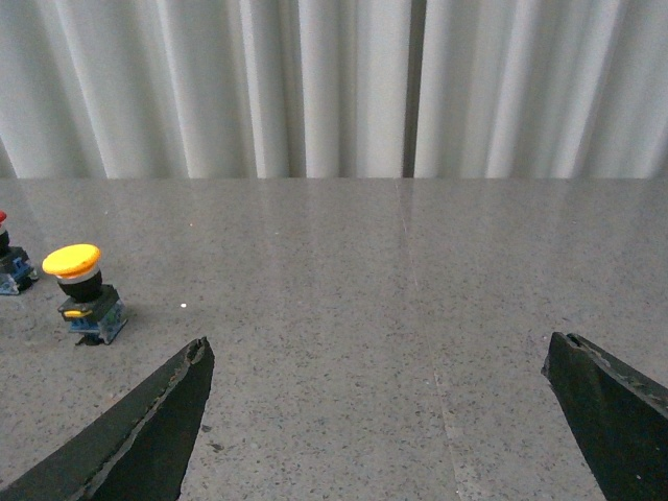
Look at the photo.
How far ahead of the fingertips is the yellow cap seen at (x=70, y=261), measured along the gripper's pointing direction, in cm? Digits only.
=> 18.0
Where does the yellow cap seen at (x=70, y=261) sit, left or right, with respect to the gripper?
=> left
